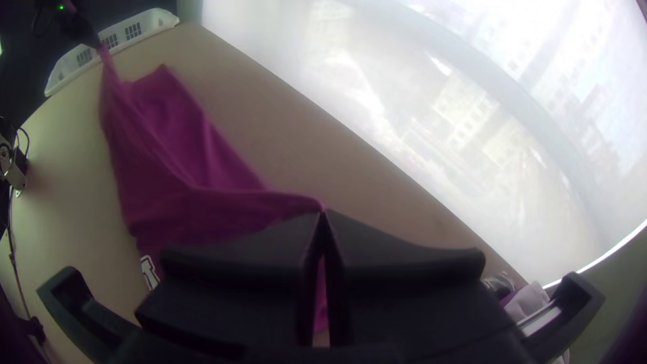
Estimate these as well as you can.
the point at <237, 40> depth (from camera) (centimetres) ... 84.5
depth at the point at <506, 214> (centimetres) ... 46.1
depth of the point at <188, 29> (centimetres) ... 55.8
the point at <269, 12> vs the point at <418, 67> depth delta (centimetres) ... 19.1
estimated depth of the point at <201, 84> (centimetres) ... 41.1
depth reading for the point at <271, 93> (centimetres) ... 43.4
